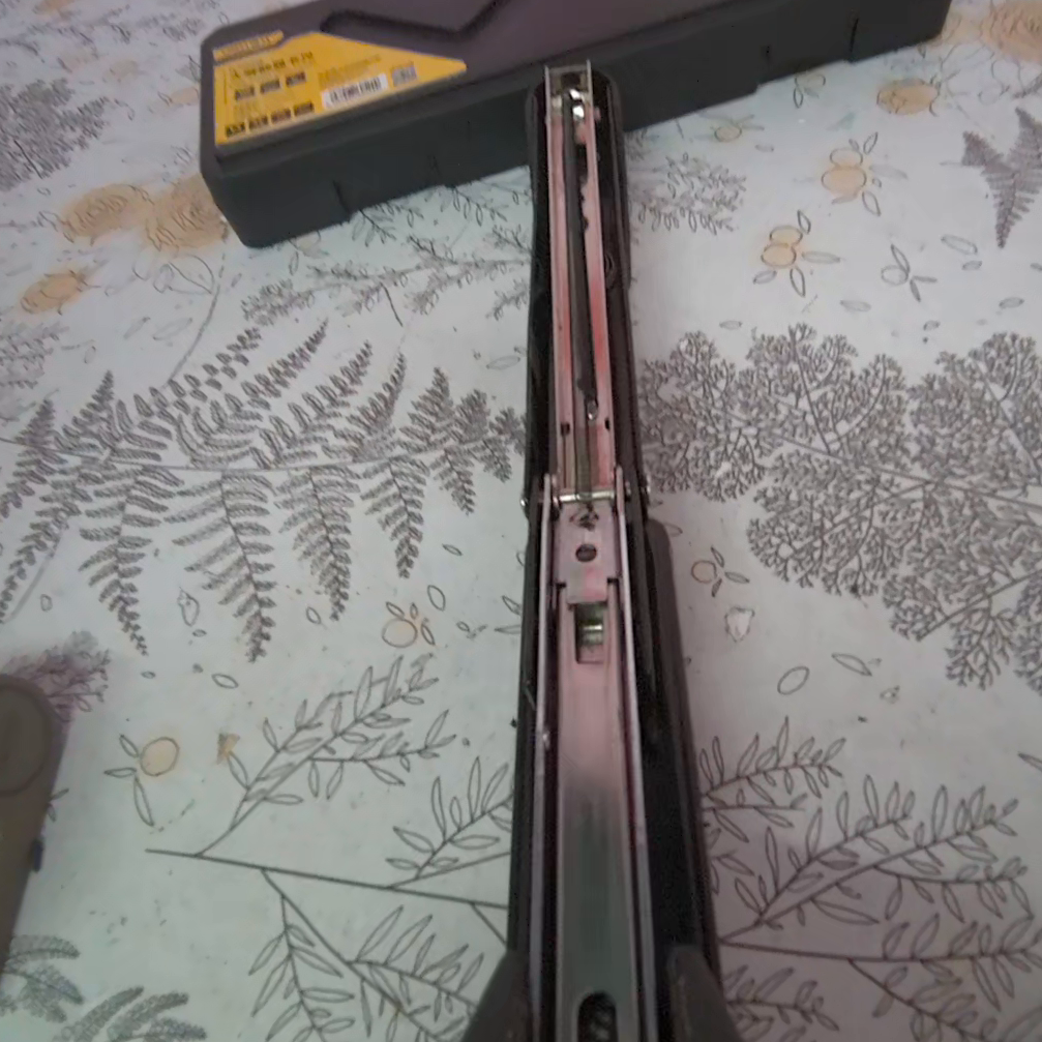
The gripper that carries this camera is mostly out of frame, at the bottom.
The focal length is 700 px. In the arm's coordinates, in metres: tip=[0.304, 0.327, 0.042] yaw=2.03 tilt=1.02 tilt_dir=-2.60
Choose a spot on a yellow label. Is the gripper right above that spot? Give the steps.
Yellow label: pixel (284, 83)
Where the gripper would land: (591, 991)
Offset right in the picture ≈ -0.098 m
Offset up in the picture ≈ 0.242 m
Picture right, in the arm's axes = (cos(yaw), sin(yaw)) = (cos(2.03), sin(2.03)) = (-0.443, 0.896)
Picture up, in the arm's axes = (-sin(yaw), cos(yaw)) = (-0.896, -0.443)
Move = offset right × picture right + offset up × picture up = -0.098 × (-0.443, 0.896) + 0.242 × (-0.896, -0.443) = (-0.173, -0.195) m
Goal = tip + move = (0.304, 0.327) + (-0.173, -0.195) = (0.131, 0.132) m
Distance to move = √((-0.173)² + (-0.195)²) = 0.261 m
Lined up (within 0.02 m)? 0.261 ≥ 0.02, so no
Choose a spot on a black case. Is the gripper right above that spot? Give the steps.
Black case: pixel (690, 49)
Where the gripper would land: (591, 991)
Offset right in the picture ≈ 0.032 m
Offset up in the picture ≈ 0.243 m
Picture right, in the arm's axes = (cos(yaw), sin(yaw)) = (cos(2.03), sin(2.03)) = (-0.443, 0.896)
Picture up, in the arm's axes = (-sin(yaw), cos(yaw)) = (-0.896, -0.443)
Move = offset right × picture right + offset up × picture up = 0.032 × (-0.443, 0.896) + 0.243 × (-0.896, -0.443) = (-0.232, -0.079) m
Goal = tip + move = (0.304, 0.327) + (-0.232, -0.079) = (0.072, 0.248) m
Distance to move = √((-0.232)² + (-0.079)²) = 0.245 m
Lined up (within 0.02 m)? 0.245 ≥ 0.02, so no
